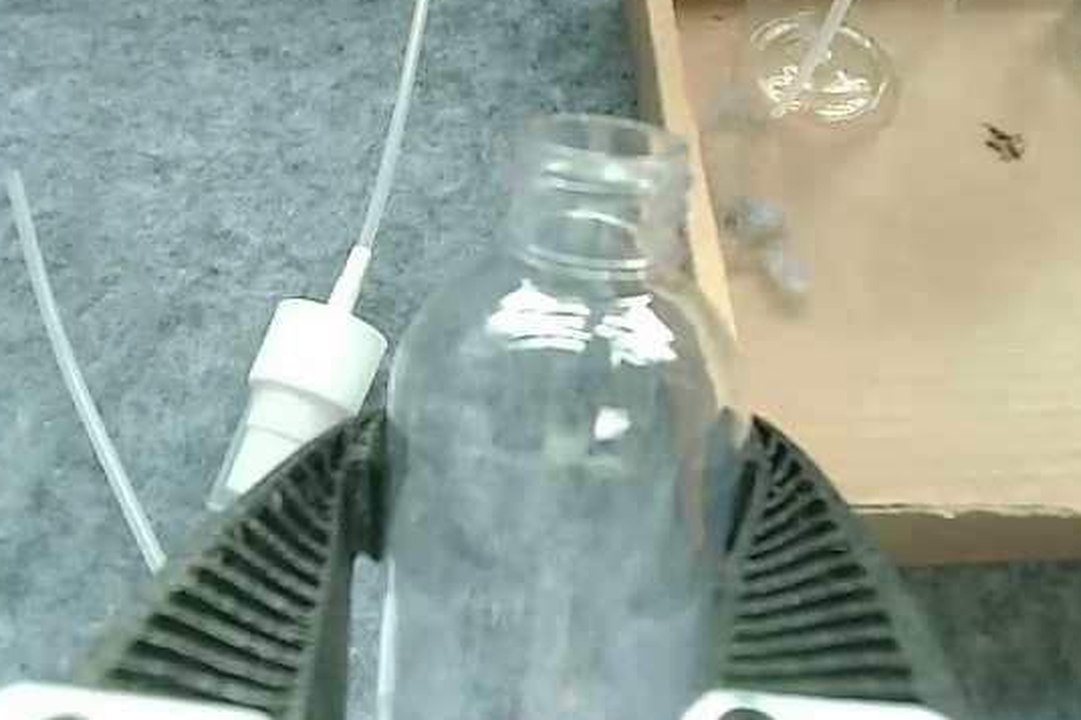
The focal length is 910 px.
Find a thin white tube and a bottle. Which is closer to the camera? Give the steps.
Thin white tube: pixel (69, 366), depth ≈ 19.3 cm
Bottle: pixel (569, 426), depth ≈ 10.1 cm
Depths: 10.1 < 19.3
Closer: bottle
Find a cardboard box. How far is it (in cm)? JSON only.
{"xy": [950, 372], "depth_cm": 18.3}
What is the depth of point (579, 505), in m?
0.102
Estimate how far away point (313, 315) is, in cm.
17.7
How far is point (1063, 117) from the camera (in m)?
0.214
